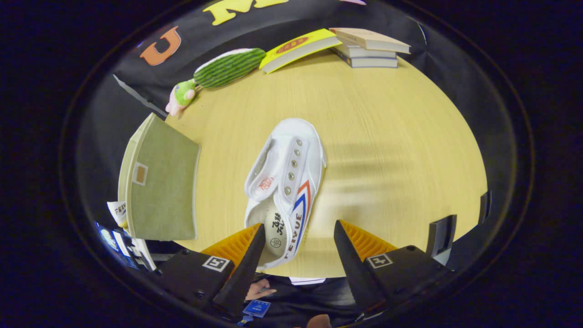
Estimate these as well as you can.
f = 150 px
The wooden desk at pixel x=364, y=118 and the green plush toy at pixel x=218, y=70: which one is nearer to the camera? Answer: the wooden desk
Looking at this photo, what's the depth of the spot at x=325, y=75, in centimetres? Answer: about 31.3 cm
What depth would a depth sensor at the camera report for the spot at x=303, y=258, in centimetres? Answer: about 18.3 cm
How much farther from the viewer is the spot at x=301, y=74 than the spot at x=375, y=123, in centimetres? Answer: about 10.8 cm
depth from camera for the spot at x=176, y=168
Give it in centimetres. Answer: about 24.1 cm
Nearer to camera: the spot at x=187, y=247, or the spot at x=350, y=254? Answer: the spot at x=350, y=254
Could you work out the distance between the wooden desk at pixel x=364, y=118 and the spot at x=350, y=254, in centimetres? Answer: about 25.0 cm
